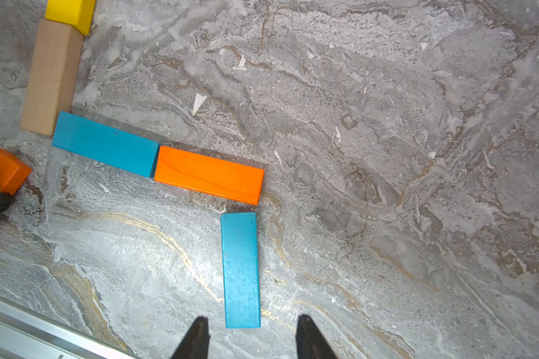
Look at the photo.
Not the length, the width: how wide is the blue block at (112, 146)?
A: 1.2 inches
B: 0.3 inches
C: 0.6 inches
A: 1.2 inches
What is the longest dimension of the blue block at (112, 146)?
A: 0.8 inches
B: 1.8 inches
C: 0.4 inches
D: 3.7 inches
D: 3.7 inches
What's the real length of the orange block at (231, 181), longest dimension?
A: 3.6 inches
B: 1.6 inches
A: 3.6 inches
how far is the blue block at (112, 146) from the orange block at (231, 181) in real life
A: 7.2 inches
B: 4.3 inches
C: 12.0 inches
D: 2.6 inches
B: 4.3 inches
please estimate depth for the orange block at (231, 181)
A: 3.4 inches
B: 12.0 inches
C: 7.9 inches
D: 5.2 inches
C: 7.9 inches
